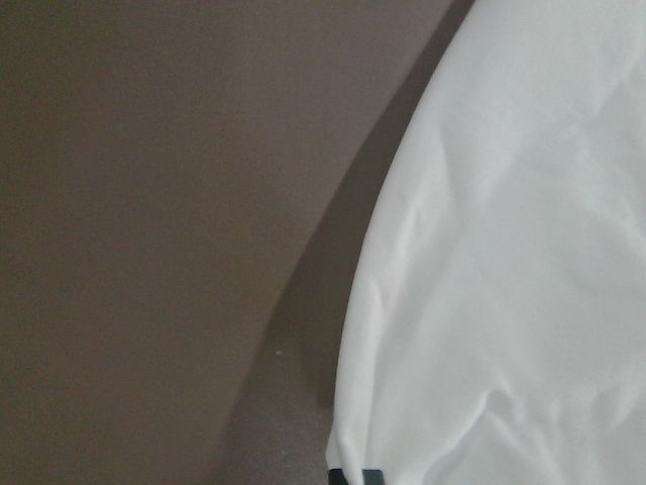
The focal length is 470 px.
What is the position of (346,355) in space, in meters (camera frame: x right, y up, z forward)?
(0.009, -0.041, 0.178)

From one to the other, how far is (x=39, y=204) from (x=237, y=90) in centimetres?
8.7

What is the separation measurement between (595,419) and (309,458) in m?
0.12

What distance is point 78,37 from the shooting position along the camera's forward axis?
0.18 m

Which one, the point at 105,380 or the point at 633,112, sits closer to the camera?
the point at 105,380

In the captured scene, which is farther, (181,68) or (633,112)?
(633,112)

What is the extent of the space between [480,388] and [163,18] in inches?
7.55

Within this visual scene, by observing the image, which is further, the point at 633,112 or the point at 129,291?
the point at 633,112

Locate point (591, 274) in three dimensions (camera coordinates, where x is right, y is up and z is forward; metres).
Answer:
(0.116, -0.013, 0.202)

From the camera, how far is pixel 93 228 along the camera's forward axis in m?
0.18

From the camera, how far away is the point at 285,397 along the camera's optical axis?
0.19 metres

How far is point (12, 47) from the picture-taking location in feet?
0.57

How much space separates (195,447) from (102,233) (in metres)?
0.09

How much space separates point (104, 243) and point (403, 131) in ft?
0.41

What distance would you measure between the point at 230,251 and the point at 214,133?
4.6 cm

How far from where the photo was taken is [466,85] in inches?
7.68

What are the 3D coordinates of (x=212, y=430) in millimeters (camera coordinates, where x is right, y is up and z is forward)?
(-44, -74, 186)

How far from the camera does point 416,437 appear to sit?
179 millimetres

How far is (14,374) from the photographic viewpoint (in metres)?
0.18

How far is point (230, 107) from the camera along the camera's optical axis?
0.607ft

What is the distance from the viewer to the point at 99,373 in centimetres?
18.1
